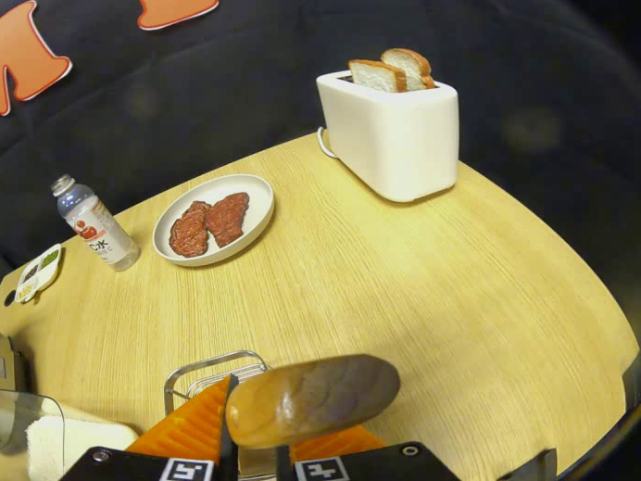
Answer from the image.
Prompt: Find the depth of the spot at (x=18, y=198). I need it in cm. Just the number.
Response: 43.2

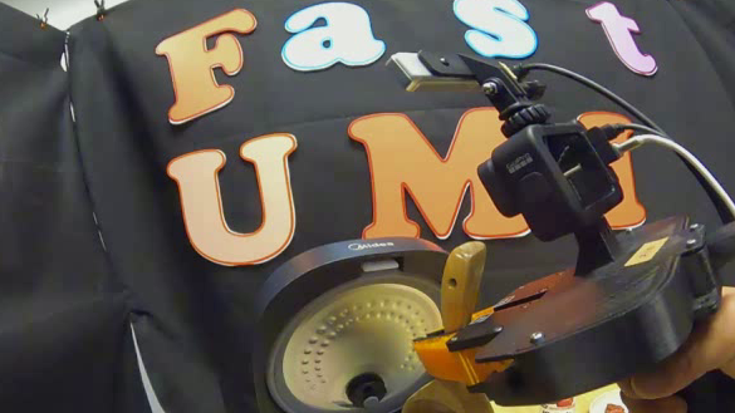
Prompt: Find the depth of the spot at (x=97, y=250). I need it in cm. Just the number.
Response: 84.3

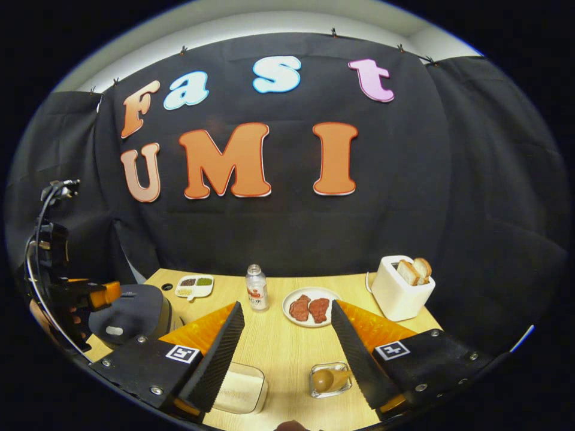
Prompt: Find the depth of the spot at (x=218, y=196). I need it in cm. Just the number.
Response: 71.8

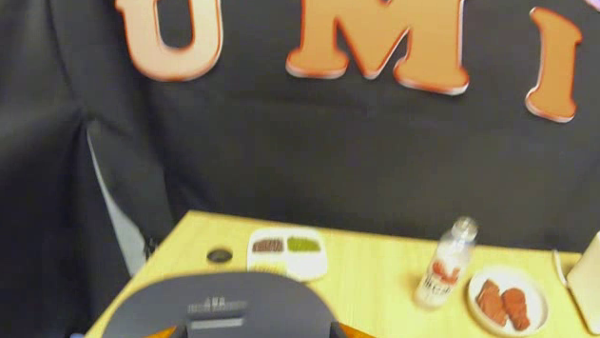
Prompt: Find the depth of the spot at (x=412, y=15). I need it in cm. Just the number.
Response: 46.9

